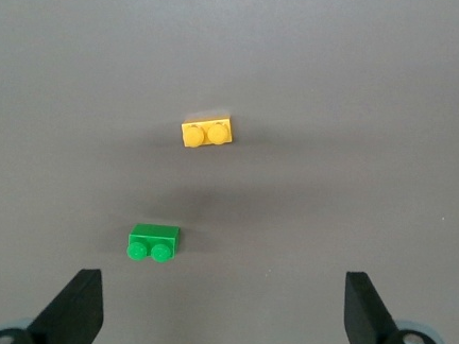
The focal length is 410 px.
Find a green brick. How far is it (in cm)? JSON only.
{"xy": [154, 242], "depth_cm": 55.8}
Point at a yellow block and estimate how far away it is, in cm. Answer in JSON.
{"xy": [206, 133], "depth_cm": 53.2}
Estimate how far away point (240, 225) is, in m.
0.599
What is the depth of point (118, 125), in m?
0.566
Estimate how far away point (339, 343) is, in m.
0.640
